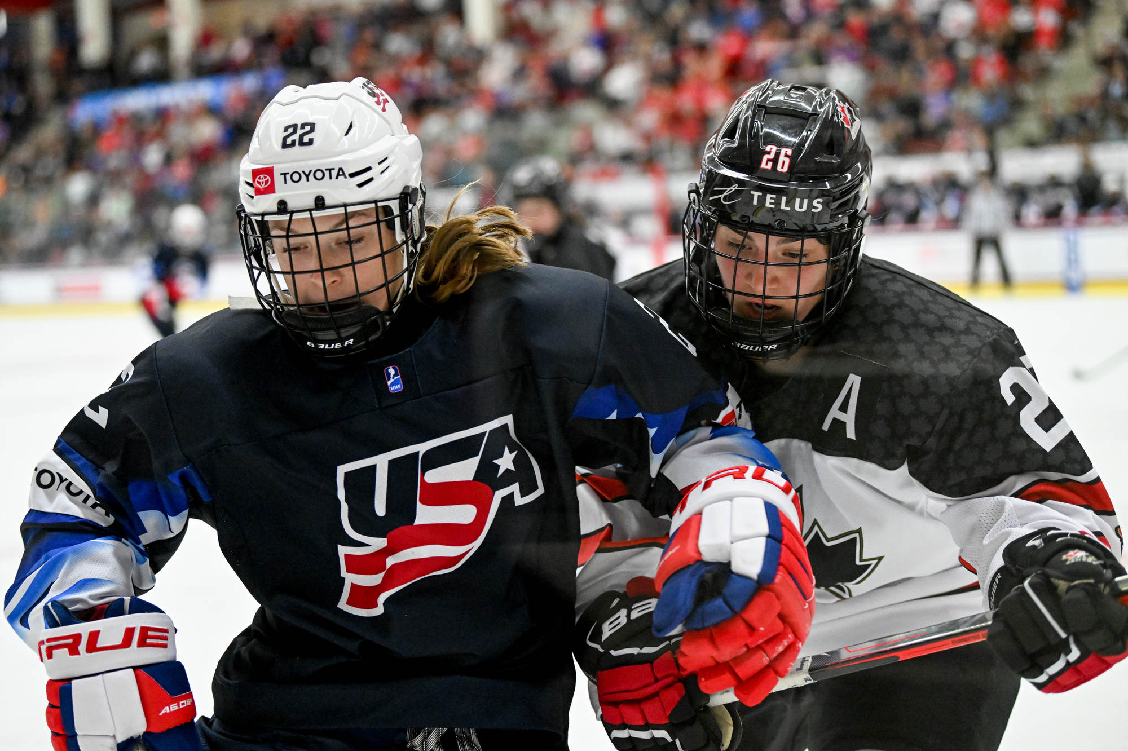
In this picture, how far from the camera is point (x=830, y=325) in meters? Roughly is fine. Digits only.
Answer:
2.1
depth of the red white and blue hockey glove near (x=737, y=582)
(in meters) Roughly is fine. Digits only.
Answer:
1.7
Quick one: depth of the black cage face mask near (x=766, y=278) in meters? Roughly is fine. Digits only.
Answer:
2.0
